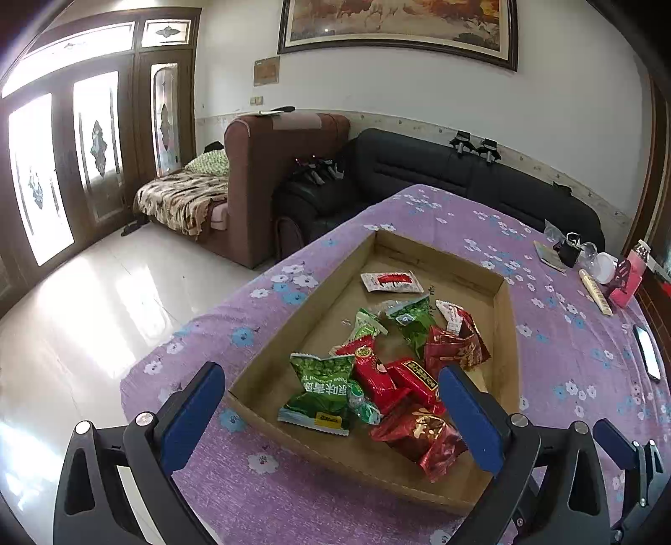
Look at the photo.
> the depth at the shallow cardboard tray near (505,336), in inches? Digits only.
9.3
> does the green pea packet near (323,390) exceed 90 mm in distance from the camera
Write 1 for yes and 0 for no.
1
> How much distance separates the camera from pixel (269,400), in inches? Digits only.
7.4
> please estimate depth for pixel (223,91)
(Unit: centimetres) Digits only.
203.6
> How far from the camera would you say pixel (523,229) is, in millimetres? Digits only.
576
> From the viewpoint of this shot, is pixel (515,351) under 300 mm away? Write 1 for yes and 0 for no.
1
